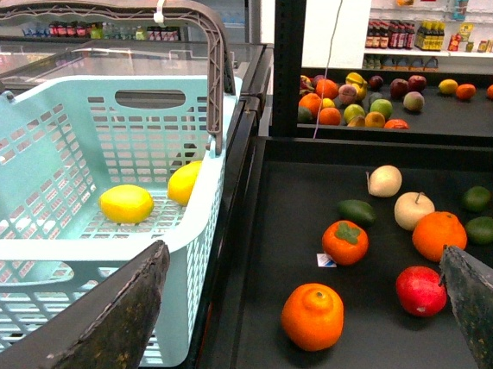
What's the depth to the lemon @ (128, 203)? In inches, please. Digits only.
19.0

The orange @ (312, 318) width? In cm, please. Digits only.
9.0

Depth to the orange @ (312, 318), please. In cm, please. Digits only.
48.3

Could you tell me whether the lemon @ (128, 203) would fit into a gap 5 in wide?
yes

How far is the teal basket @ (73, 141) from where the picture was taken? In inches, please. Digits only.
20.2

